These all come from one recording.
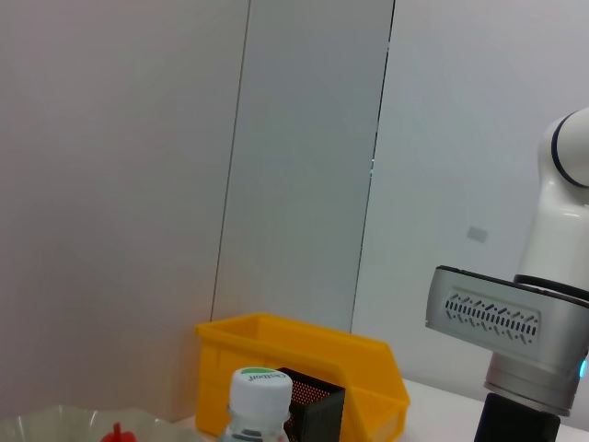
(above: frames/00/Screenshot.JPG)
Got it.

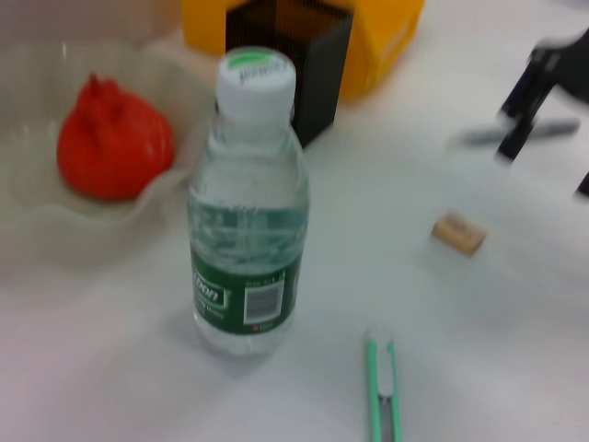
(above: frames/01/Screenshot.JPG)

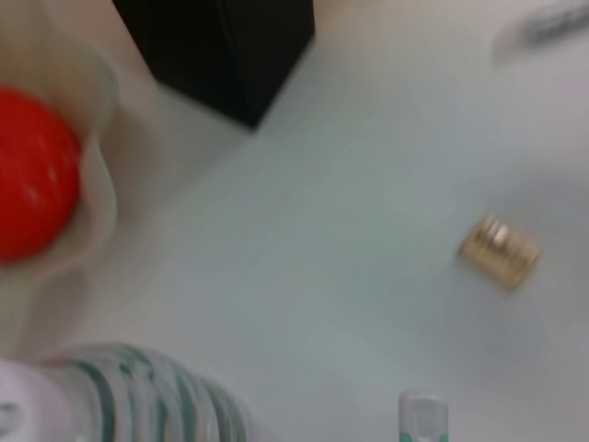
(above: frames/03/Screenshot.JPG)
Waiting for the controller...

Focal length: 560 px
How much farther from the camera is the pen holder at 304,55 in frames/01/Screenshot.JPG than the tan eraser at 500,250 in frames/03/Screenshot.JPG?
0.131 m.

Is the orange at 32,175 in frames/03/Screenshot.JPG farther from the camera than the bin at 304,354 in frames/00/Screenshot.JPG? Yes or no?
No.

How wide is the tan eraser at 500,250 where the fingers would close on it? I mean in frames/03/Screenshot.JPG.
0.031 m.

